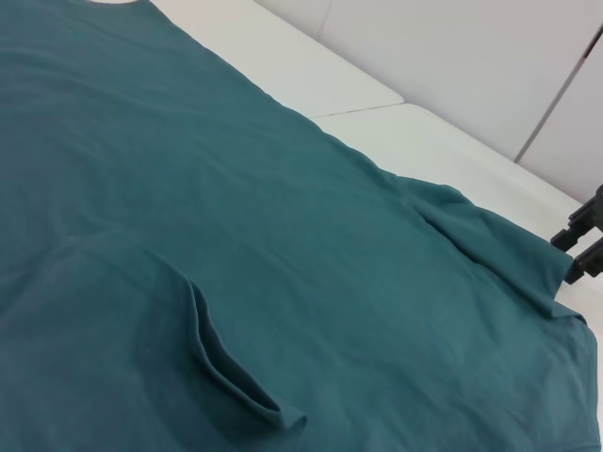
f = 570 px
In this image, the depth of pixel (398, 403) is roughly 33.7 cm.
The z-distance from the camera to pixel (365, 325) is 38.6 cm.
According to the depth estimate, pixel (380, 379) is 34.8 cm from the camera.
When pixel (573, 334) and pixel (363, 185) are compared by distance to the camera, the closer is pixel (573, 334).
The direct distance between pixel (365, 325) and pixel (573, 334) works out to 19.2 cm.
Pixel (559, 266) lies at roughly 50.8 cm from the camera.
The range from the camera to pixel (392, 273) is 44.9 cm.
